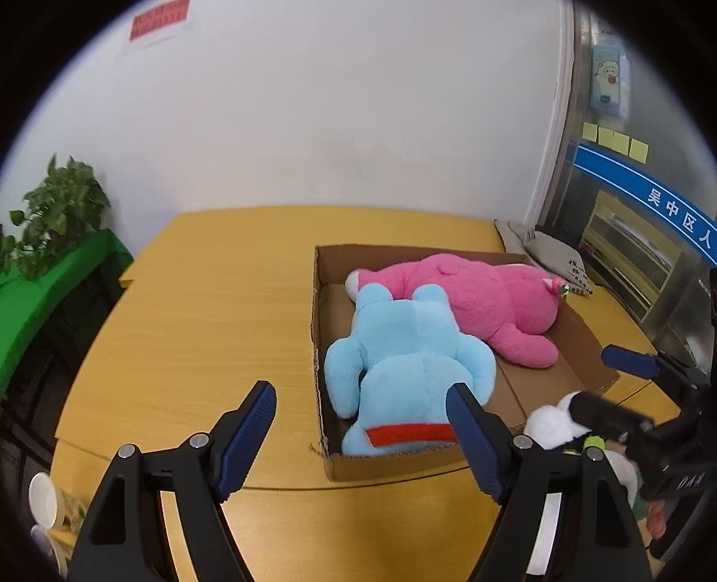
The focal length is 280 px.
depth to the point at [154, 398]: 280 mm
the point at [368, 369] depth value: 271 mm
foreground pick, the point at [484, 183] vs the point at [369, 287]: The point at [369, 287]
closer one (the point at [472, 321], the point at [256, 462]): The point at [256, 462]
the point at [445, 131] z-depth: 701 mm
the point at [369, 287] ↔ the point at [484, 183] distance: 786 mm
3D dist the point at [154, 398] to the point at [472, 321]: 447 mm
